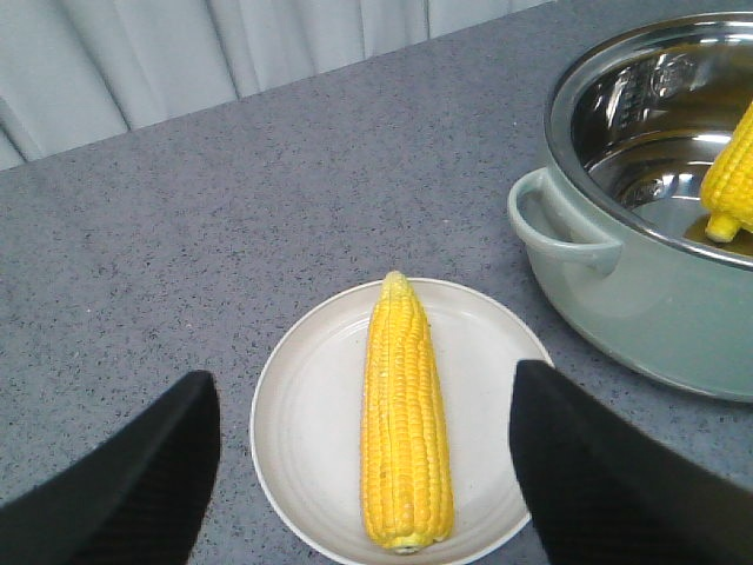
### How would the gripper need to translate, in its own coordinates, for its tips to touch the corn near column 406, row 489? Roughly is fine.
The corn near column 406, row 489 is 3 centimetres right, 16 centimetres down and 14 centimetres forward.

